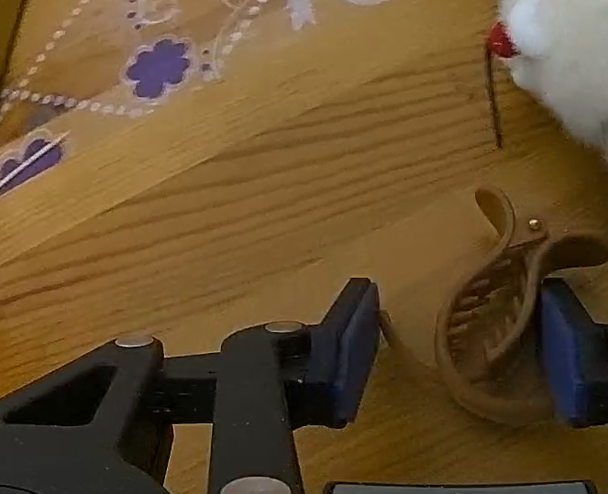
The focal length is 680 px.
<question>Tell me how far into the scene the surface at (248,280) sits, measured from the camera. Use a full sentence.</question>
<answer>Measured from the camera, the surface at (248,280) is 19.7 cm away.</answer>
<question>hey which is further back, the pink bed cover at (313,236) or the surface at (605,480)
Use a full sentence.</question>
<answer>No pink bed cover in view, so I can't say.</answer>
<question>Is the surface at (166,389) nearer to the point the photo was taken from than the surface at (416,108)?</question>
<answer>Yes</answer>
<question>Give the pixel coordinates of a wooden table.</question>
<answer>(241,174)</answer>
